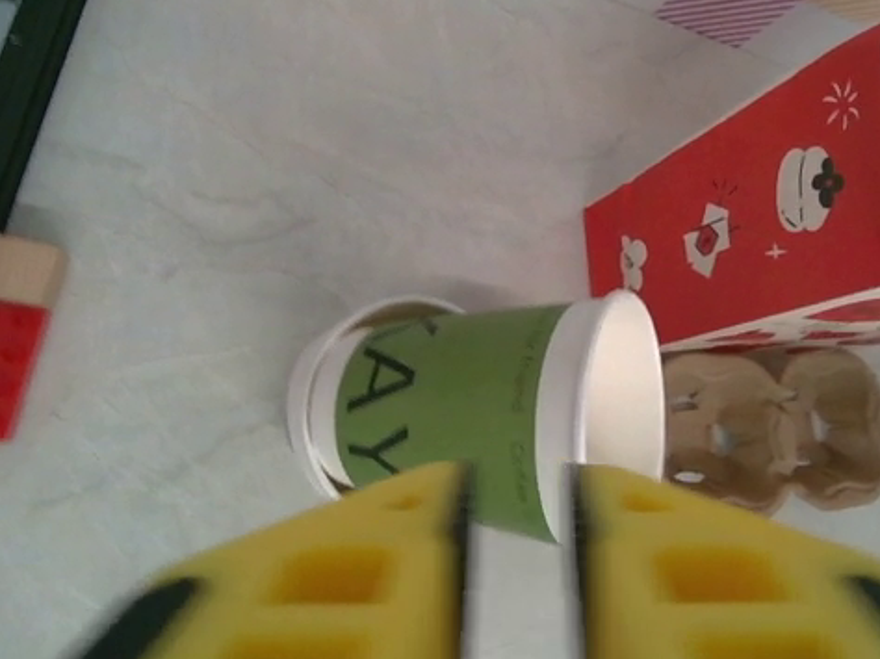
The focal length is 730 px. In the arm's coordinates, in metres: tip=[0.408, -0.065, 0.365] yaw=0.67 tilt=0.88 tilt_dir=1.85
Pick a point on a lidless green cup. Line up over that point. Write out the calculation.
Lidless green cup: at (517, 394)
Going straight down, the gripper lands at: (250, 487)
Offset right in the picture ≈ 0.050 m
Offset up in the picture ≈ 0.027 m
Picture right, in the arm's axes = (cos(yaw), sin(yaw)) = (cos(0.67), sin(0.67)) = (0.784, 0.621)
Picture up, in the arm's axes = (-sin(yaw), cos(yaw)) = (-0.621, 0.784)
Move = offset right × picture right + offset up × picture up = 0.050 × (0.784, 0.621) + 0.027 × (-0.621, 0.784) = (0.022, 0.052) m
New position = tip + move = (0.408, -0.065) + (0.022, 0.052) = (0.430, -0.013) m
Distance to move = √(0.022² + 0.052²) = 0.056 m
Lined up before moving (within 0.02 m)? 0.056 ≥ 0.02, so no
